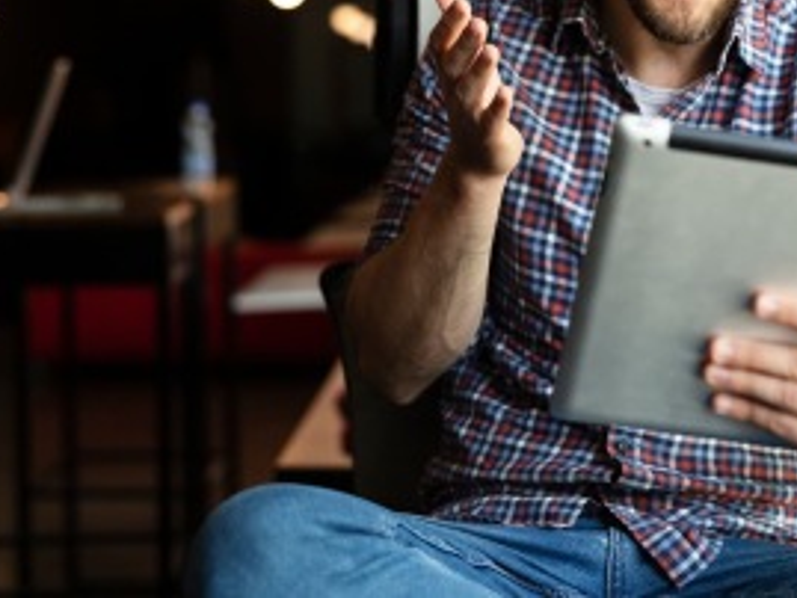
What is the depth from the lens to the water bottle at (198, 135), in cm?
614.8
